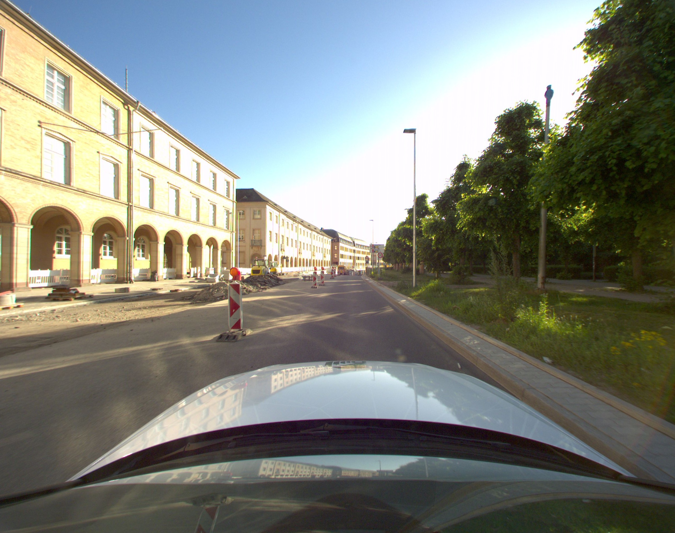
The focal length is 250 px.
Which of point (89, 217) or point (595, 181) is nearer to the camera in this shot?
point (595, 181)

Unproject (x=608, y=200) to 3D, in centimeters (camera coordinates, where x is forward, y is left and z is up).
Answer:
(793, -836, 199)

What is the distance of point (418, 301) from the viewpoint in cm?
939

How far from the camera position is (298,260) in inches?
2680

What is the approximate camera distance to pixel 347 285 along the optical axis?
20252mm

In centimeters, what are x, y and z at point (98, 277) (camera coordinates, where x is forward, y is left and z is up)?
(1762, 1704, -89)

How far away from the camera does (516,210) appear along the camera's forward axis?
44.3 ft

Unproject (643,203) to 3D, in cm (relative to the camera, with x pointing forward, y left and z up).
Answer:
(718, -856, 173)

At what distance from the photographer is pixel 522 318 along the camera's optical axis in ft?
17.6

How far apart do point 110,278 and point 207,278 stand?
9.24 meters

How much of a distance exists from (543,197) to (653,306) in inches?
165

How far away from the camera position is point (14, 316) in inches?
353

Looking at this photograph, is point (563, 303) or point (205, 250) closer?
point (563, 303)

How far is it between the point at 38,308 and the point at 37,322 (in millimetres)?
3127

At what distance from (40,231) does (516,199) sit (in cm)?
2852

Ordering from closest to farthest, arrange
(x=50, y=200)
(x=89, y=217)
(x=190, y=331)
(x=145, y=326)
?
1. (x=190, y=331)
2. (x=145, y=326)
3. (x=50, y=200)
4. (x=89, y=217)

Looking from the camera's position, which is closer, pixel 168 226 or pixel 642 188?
pixel 642 188

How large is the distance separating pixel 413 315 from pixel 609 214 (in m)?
9.00

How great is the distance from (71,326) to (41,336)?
3.36 feet

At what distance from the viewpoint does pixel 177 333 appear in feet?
19.3

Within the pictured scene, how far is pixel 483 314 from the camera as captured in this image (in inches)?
241

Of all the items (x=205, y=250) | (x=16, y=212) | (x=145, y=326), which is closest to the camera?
(x=145, y=326)

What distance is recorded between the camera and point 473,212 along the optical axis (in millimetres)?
14471
